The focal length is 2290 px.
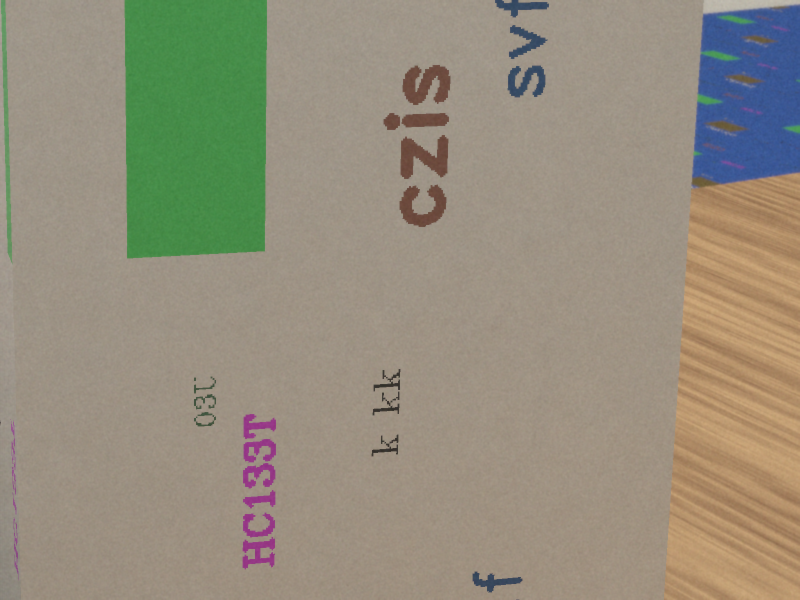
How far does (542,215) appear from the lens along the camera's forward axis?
48.4cm

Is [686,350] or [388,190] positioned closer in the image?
[388,190]

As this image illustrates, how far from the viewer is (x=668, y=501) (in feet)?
1.686

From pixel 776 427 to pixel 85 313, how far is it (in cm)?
35.0

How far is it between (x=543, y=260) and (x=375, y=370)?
4.3 centimetres

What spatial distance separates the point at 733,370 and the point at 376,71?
37.3cm

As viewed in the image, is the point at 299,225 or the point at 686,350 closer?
the point at 299,225

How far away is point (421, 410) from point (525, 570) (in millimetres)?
47

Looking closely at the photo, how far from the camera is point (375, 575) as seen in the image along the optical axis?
49.9cm

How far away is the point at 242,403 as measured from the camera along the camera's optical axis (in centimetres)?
47.9

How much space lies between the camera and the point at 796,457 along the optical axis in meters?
0.731

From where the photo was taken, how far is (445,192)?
0.477 m

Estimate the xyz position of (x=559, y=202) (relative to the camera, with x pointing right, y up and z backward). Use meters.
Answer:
(0.034, 0.021, -0.485)

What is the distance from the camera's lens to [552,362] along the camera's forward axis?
1.626 ft

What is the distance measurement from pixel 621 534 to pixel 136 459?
0.369 ft

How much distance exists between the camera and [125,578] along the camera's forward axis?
0.484 meters

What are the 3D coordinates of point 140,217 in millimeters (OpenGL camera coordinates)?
(-52, 17, -461)

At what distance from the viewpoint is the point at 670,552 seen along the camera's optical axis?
2.155 ft

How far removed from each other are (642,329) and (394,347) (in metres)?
0.056

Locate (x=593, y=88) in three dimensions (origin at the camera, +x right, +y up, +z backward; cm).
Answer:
(4.0, 4.4, -47.9)

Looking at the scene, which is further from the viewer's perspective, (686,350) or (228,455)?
(686,350)
